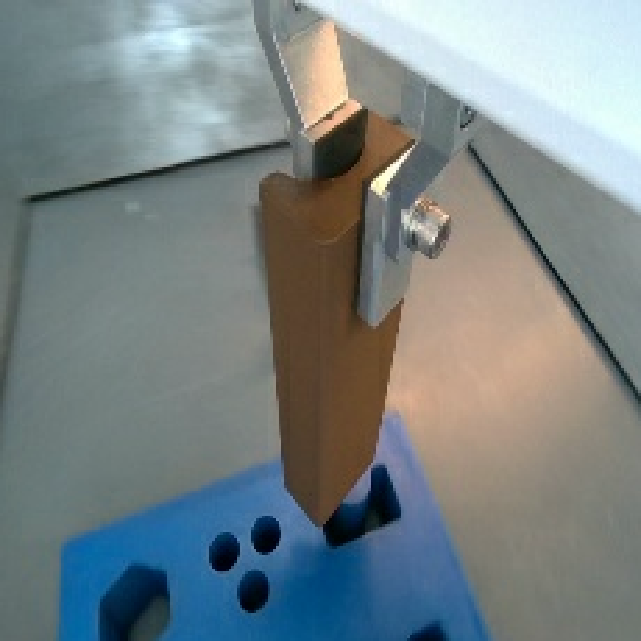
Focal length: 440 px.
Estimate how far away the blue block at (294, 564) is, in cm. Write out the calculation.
Physical size ≈ 24.0 cm
Edge pixels: (62, 564), (458, 564)
Size in pixels = 458 − 62 = 396 px
Distance from the camera = focal length × physical size / size in pixels = 440 × 24.0 / 396 = 26.7 cm
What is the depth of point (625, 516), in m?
0.329
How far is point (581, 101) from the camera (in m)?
0.063
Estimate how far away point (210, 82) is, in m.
0.527
